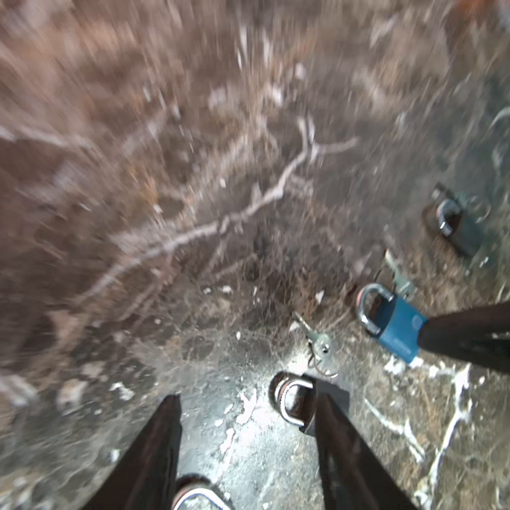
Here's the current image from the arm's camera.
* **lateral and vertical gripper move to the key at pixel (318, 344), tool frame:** 5.4 cm to the right, 6.1 cm down
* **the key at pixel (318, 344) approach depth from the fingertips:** 8.9 cm
